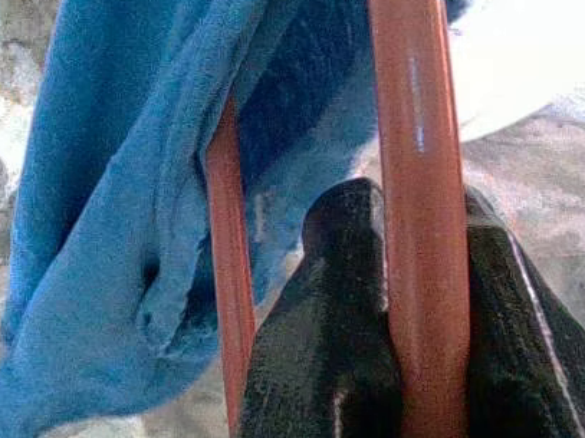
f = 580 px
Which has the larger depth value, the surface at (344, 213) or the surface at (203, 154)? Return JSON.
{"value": "surface at (203, 154)"}

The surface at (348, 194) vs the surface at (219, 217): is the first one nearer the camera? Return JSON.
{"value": true}

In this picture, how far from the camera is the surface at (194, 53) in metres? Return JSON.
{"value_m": 0.124}

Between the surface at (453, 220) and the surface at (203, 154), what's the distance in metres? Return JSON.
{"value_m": 0.087}

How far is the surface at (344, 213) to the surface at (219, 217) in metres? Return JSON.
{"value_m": 0.055}

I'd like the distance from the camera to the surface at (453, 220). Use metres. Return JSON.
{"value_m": 0.061}

